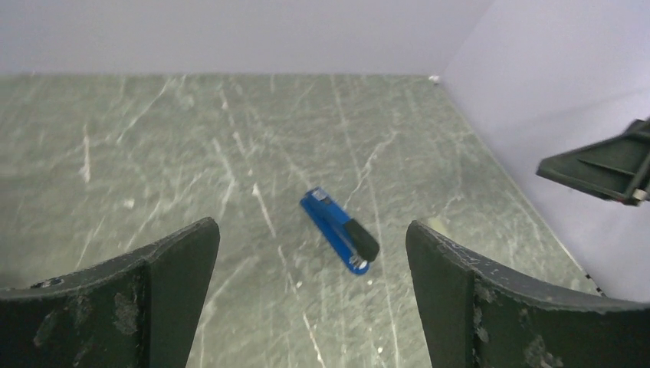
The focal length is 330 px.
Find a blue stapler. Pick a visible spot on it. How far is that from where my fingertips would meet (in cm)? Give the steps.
Where the fingertips would meet: at (310, 225), depth ≈ 14.9 cm
Blue stapler: at (355, 245), depth ≈ 47.9 cm
Forward = object depth - fingertip depth = 47.9 - 14.9 = 33.0 cm
Right of the fingertips ≈ 5.1 cm
Down from the fingertips ≈ 6.9 cm
Total distance = sqrt(forward^2 + right^2 + down^2) = sqrt(33.0^2 + 5.1^2 + 6.9^2) = 34.1 cm
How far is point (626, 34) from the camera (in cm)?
61.0
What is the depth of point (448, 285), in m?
0.099
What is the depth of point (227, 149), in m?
0.562
